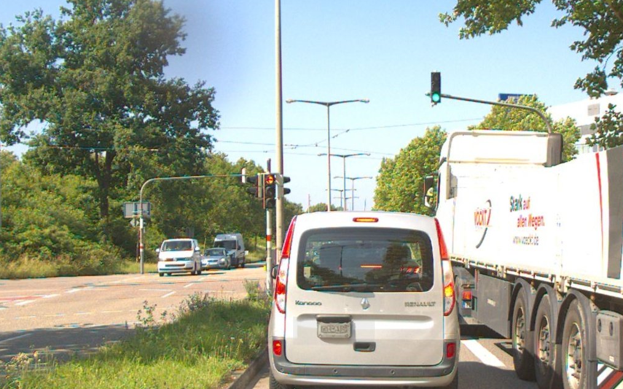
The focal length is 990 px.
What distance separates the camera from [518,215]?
11605 mm

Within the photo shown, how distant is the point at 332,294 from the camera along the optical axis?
8722 mm

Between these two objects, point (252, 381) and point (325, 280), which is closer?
point (325, 280)

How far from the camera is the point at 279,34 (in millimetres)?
27581

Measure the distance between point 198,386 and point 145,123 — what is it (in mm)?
71782

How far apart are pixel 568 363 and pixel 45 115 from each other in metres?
67.4

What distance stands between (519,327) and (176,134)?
67.2 m

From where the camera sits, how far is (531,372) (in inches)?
435

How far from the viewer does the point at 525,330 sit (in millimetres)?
11322

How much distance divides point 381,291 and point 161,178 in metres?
64.2

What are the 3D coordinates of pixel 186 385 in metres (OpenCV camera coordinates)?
(-1.08, 1.58, 8.59)

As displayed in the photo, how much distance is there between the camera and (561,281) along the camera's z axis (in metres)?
9.20

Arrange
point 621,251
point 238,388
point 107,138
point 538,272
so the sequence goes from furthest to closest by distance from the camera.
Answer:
point 107,138 > point 538,272 > point 238,388 > point 621,251

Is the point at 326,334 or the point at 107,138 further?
the point at 107,138

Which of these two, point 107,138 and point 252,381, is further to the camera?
point 107,138

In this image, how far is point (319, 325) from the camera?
873cm

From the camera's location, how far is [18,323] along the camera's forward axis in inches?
878

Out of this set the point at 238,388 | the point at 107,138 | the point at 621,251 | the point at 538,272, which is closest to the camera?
the point at 621,251

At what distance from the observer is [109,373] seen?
9427 millimetres

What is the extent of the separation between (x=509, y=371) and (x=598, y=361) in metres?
3.81

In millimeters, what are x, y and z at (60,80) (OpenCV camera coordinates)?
(-19294, -8402, 77940)

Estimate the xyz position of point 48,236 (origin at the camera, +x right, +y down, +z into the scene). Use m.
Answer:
(-14.22, 2.20, 54.50)

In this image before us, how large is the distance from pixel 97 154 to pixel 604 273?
223 feet
